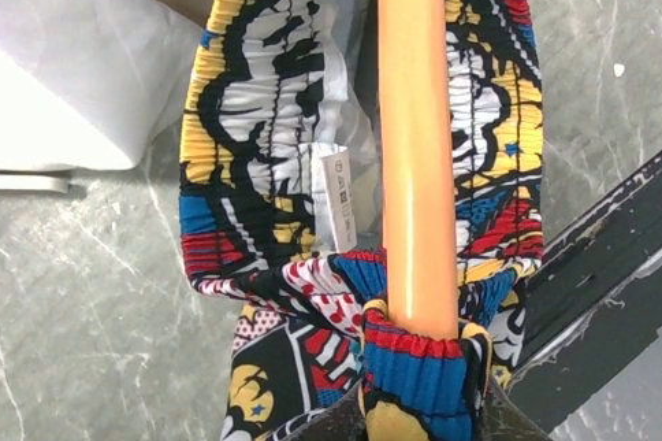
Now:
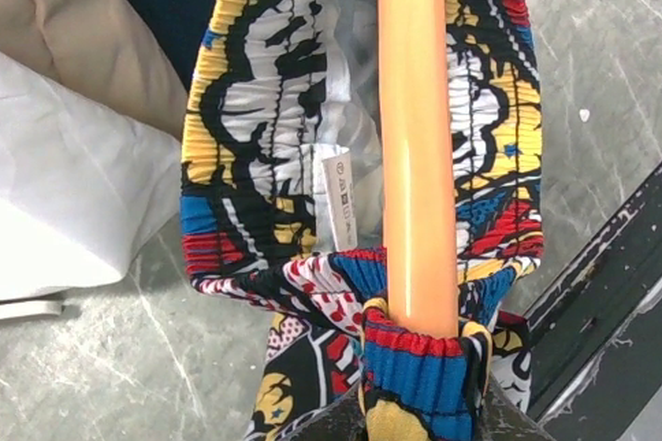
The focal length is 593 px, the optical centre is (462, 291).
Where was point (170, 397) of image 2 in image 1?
[169, 291]
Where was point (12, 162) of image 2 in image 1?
[43, 36]
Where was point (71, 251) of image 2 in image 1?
[86, 132]
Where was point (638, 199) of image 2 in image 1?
[655, 164]
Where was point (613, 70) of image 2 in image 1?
[656, 27]
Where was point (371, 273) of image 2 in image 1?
moved
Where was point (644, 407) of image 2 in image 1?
[625, 367]
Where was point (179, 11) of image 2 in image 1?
out of view
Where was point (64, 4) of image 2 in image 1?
out of view
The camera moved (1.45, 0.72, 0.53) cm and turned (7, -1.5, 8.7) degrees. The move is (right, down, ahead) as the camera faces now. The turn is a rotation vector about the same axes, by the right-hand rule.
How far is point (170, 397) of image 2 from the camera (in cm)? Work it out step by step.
In image 1: (169, 291)
Lens distortion: small
Without the rotation = (169, 291) rotated by (-7, 1.5, -8.7) degrees = (194, 406)
Shift in x = 194 − 170 = 24 px
Pixels from centre = 194 − 462 = -268 px
Depth = (focal length × move right − pixels from centre × move ahead) / shift = (593 × 1.45 − (-268) × 0.53) / 24 = (859.85 − (-142.04)) / 24 = 1001.89 / 24 = 41.7 cm
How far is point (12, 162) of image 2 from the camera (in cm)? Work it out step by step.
In image 1: (43, 36)
Lens distortion: small
Without the rotation = (43, 36) rotated by (-7, 1.5, -8.7) degrees = (54, 182)
Shift in x = 54 − 12 = 42 px
Pixels from centre = 54 − 462 = -408 px
Depth = (focal length × move right − pixels from centre × move ahead) / shift = (593 × 1.45 − (-408) × 0.53) / 42 = (859.85 − (-216.24)) / 42 = 1076.09 / 42 = 25.6 cm
